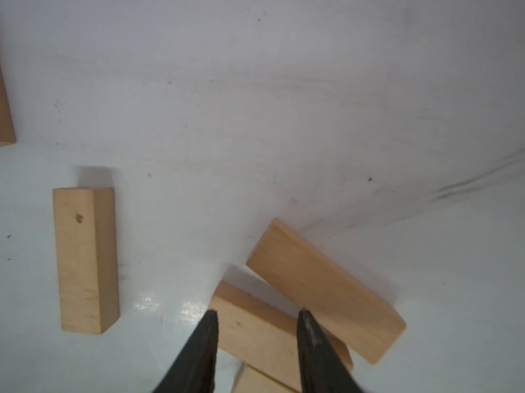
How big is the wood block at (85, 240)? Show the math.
Physical size ≈ 7.4 cm
Edges: (83, 188), (89, 333)
Size in pixels = sqrt((89 - 83)^2 + (333 - 188)^2) = 145 px
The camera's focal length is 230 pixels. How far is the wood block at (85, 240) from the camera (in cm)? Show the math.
Depth = focal length * physical size / size in pixels = 230 * 7.4 / 145 = 11.7 cm
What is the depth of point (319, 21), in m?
0.11
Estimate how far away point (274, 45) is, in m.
0.12
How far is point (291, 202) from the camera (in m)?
0.12
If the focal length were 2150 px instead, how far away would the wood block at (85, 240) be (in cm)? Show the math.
Depth = focal length * physical size / size in pixels = 2150 * 7.4 / 145 = 109.7 cm
